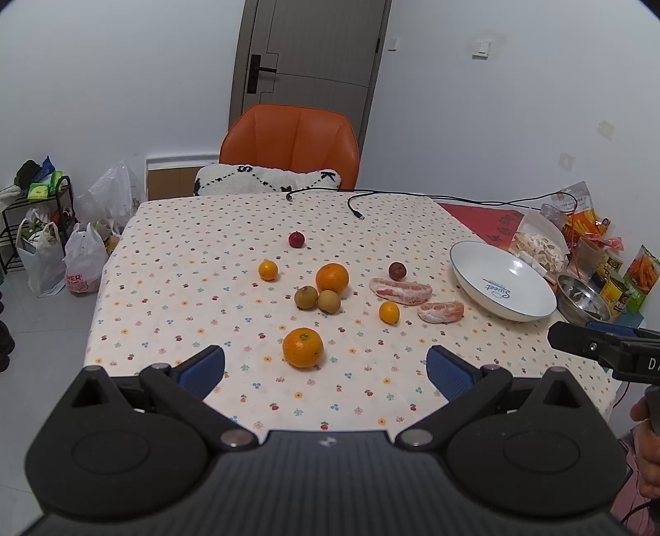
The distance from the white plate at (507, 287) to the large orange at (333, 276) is 33 centimeters.
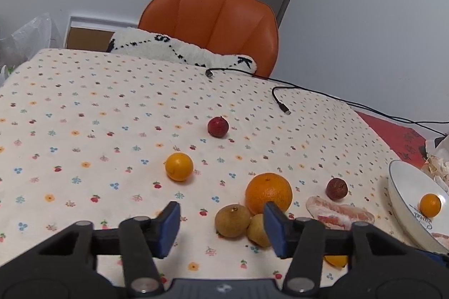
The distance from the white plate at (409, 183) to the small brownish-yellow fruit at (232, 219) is 35 centimeters.
